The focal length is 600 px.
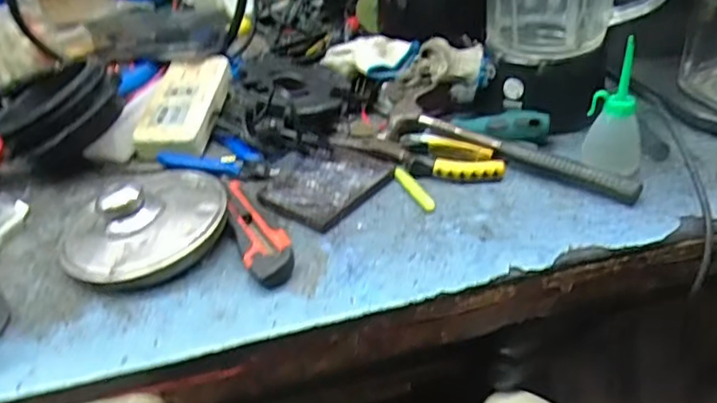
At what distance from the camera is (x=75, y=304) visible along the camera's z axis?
0.46 meters

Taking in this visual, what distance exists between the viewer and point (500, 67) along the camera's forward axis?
0.61 meters

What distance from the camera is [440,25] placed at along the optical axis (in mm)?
798

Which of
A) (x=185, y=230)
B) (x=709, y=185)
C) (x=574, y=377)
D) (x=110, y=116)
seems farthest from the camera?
(x=574, y=377)

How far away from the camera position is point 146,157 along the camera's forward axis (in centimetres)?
62.2

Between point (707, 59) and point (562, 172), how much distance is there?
27.0cm

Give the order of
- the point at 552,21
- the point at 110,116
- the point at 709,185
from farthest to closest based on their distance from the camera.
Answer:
the point at 552,21 → the point at 110,116 → the point at 709,185

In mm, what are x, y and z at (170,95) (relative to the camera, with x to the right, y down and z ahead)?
(-206, -115, 659)

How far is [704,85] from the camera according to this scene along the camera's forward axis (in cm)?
65.3

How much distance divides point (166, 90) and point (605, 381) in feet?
2.34

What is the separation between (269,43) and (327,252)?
1.402 feet

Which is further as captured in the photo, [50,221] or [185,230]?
[50,221]

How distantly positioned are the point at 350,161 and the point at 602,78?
30.2cm

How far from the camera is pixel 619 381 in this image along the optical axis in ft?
2.83

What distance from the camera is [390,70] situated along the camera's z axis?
0.67 meters

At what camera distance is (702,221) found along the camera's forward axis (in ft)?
1.64

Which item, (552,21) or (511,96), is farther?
(552,21)

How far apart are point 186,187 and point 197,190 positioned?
0.01 meters

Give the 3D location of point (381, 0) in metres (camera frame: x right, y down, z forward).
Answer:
(0.030, -0.268, 0.804)

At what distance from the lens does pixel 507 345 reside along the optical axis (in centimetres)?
52.8

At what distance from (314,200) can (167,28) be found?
325 millimetres

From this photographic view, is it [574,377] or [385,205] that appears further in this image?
[574,377]

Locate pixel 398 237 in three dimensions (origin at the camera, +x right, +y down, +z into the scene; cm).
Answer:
(3.3, 3.0, 50.1)
